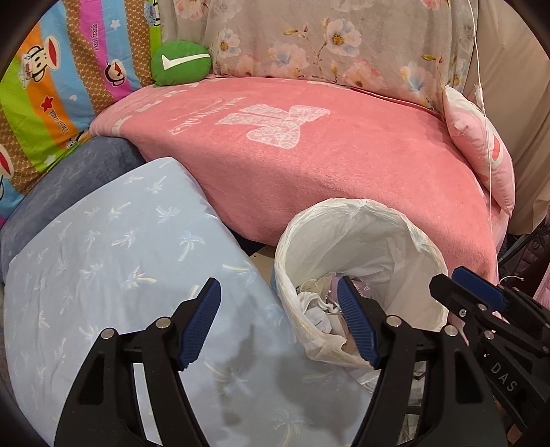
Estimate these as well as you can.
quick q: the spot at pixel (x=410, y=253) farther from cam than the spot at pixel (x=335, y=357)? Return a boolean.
true

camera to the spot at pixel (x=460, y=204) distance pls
299 millimeters

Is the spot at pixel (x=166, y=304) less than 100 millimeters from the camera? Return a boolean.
false

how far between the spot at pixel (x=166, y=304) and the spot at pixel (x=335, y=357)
201 millimeters

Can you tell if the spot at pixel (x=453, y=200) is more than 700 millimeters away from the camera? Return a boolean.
false

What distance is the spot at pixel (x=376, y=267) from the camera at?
382 millimeters

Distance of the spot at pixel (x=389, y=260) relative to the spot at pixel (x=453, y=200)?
179 millimeters

